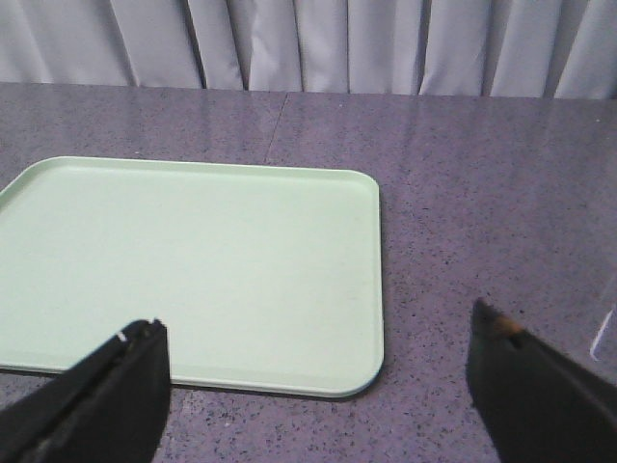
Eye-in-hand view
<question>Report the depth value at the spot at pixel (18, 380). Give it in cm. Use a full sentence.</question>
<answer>The spot at pixel (18, 380) is at a depth of 32.5 centimetres.</answer>
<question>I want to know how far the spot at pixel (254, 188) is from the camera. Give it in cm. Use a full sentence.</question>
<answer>From the viewpoint of this photo, the spot at pixel (254, 188) is 49.7 centimetres away.</answer>
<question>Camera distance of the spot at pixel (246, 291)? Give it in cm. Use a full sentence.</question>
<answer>The depth at the spot at pixel (246, 291) is 38.2 centimetres.</answer>
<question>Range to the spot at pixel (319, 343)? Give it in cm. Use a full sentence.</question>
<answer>The distance between the lens and the spot at pixel (319, 343) is 34.3 centimetres.</answer>
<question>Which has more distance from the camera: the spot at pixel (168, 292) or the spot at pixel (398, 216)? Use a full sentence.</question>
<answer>Ranking the spot at pixel (398, 216) and the spot at pixel (168, 292) by depth, the farther comes out as the spot at pixel (398, 216).</answer>
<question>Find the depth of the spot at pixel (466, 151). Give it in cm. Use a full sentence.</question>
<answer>Along the camera's viewing axis, the spot at pixel (466, 151) is 56.8 centimetres out.</answer>
